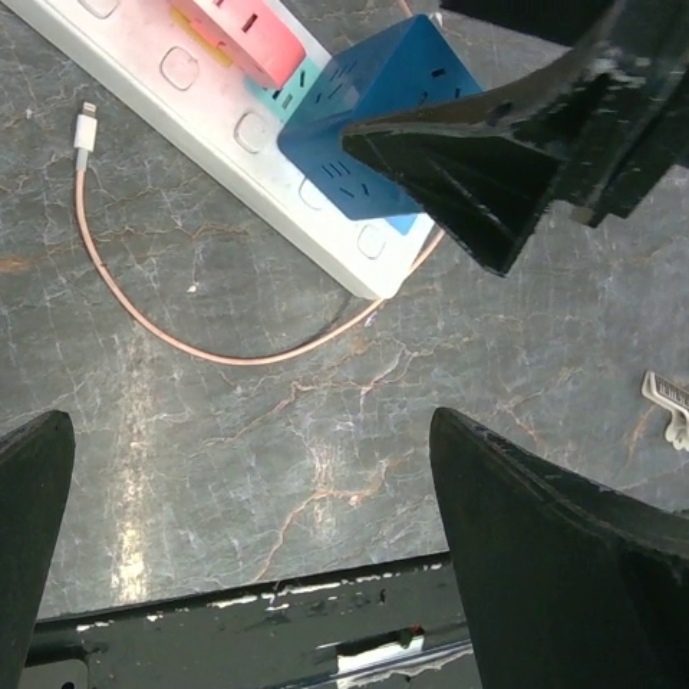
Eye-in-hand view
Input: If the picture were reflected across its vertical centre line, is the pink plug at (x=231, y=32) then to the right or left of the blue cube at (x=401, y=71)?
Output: Right
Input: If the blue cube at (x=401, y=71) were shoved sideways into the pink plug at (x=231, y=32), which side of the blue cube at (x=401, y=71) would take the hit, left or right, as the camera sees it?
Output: Left
